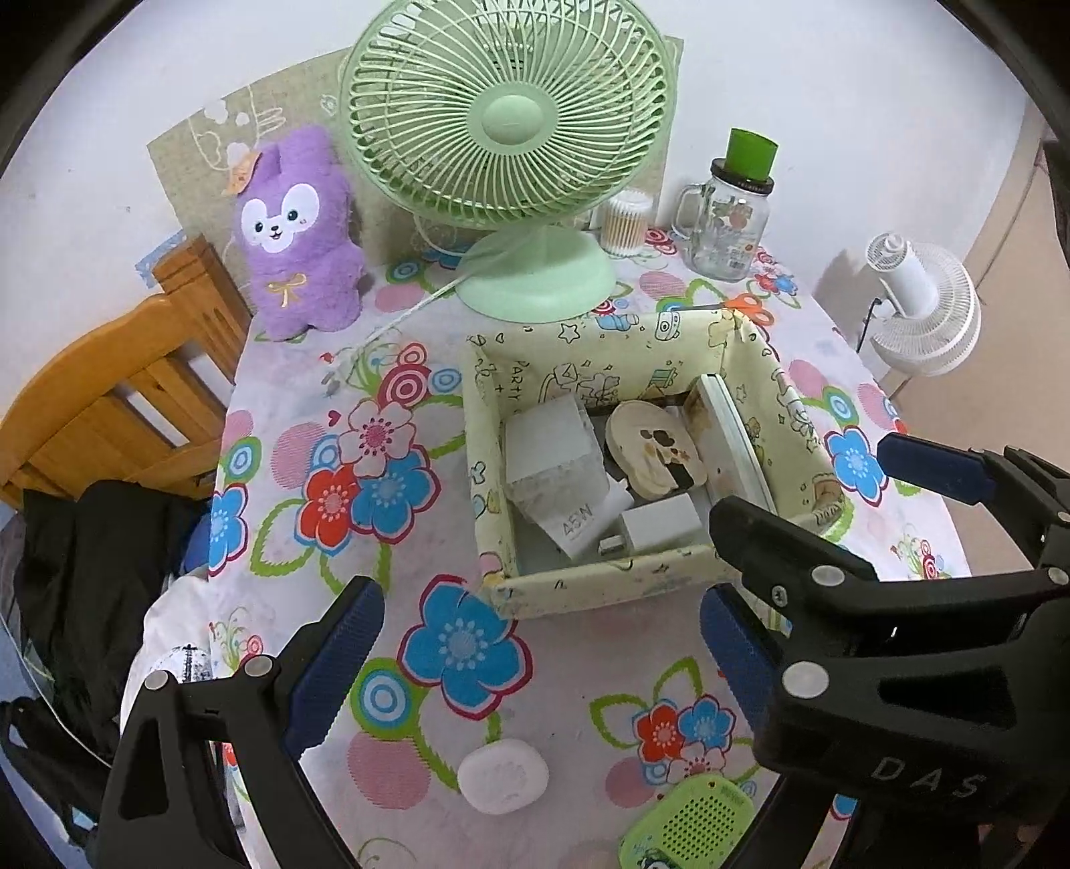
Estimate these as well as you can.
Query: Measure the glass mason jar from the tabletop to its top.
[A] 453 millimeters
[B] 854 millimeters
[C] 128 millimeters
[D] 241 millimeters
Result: [C] 128 millimeters
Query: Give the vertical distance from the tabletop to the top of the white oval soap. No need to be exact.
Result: 18 millimeters
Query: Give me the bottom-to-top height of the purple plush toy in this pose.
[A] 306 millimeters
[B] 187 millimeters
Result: [B] 187 millimeters
